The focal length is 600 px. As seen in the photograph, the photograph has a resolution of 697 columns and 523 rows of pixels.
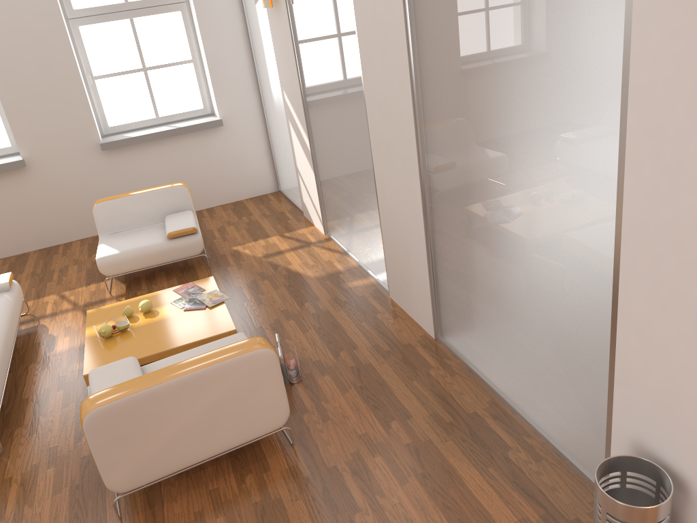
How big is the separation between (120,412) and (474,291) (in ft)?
6.08

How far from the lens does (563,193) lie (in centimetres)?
232

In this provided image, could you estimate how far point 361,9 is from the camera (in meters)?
3.60

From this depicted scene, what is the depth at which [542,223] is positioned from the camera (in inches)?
98.8

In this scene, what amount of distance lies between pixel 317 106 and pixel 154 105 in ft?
9.12

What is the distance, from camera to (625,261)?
6.83ft

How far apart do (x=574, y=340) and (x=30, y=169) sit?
5.95 meters

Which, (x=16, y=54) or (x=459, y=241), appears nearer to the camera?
(x=459, y=241)

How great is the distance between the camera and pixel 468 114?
282cm

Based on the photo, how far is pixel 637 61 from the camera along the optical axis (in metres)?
1.81

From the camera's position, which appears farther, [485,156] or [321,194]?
[321,194]

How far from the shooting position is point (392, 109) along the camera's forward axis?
11.7 feet

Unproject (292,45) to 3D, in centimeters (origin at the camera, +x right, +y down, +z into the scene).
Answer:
(-48, -185, 518)

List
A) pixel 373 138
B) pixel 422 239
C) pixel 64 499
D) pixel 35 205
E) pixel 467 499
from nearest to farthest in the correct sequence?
1. pixel 467 499
2. pixel 64 499
3. pixel 422 239
4. pixel 373 138
5. pixel 35 205

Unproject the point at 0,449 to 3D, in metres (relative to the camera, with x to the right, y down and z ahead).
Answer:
(-1.98, 1.07, 3.44)

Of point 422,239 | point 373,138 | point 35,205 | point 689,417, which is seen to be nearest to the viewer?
point 689,417

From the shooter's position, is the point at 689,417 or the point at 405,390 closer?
the point at 689,417

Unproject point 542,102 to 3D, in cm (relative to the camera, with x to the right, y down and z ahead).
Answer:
(74, -61, 230)

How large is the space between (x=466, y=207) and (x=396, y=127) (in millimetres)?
793

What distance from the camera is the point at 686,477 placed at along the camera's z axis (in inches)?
82.1

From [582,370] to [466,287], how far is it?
3.03ft

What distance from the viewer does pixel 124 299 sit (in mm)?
5160

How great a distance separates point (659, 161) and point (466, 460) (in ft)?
5.59
